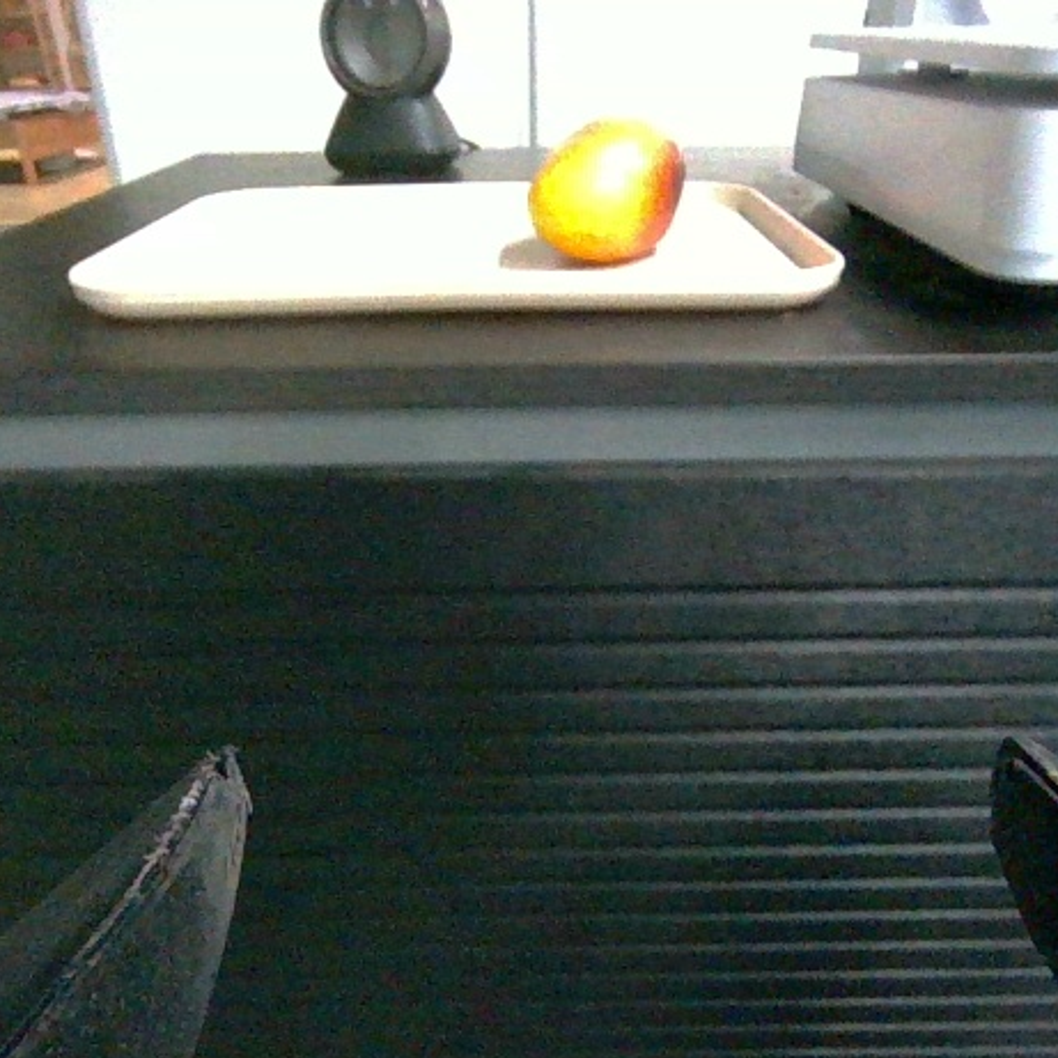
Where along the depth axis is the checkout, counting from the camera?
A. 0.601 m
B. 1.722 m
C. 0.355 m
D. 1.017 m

C. 0.355 m

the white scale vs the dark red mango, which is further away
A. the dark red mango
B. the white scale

A. the dark red mango

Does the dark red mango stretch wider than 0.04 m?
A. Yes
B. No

A. Yes

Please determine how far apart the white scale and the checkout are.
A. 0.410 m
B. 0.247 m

B. 0.247 m

